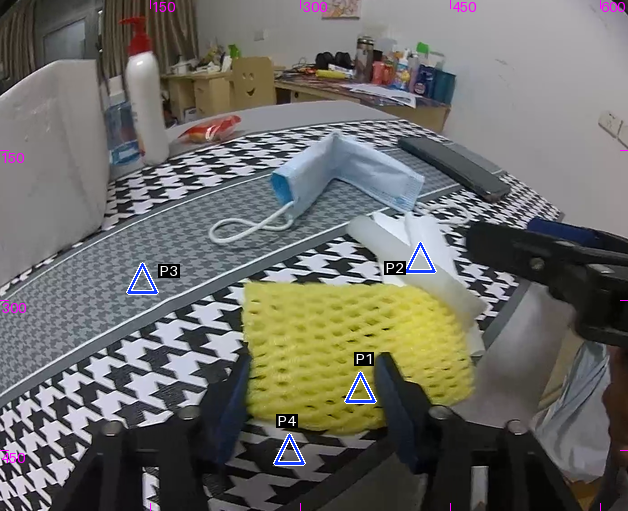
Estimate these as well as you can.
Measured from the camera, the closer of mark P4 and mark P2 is mark P4.
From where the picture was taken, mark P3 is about 6.2 inches away.
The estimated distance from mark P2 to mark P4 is 5.1 inches.
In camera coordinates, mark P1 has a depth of 4.2 inches.
